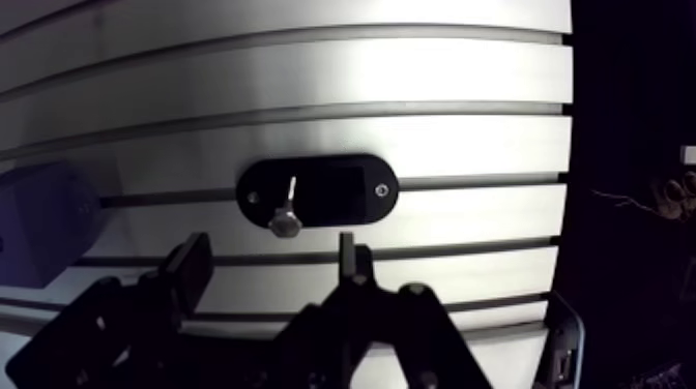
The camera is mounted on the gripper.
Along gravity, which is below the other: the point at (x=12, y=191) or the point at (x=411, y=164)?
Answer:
the point at (x=411, y=164)
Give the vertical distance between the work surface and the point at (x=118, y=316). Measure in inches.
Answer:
~6.1 inches
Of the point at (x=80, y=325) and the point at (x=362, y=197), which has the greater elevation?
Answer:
the point at (x=80, y=325)
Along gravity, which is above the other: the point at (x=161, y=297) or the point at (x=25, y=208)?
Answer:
the point at (x=161, y=297)
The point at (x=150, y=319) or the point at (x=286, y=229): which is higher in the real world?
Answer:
the point at (x=150, y=319)
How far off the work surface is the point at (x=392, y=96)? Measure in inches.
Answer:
~0.0 inches
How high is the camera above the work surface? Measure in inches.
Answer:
~9.8 inches
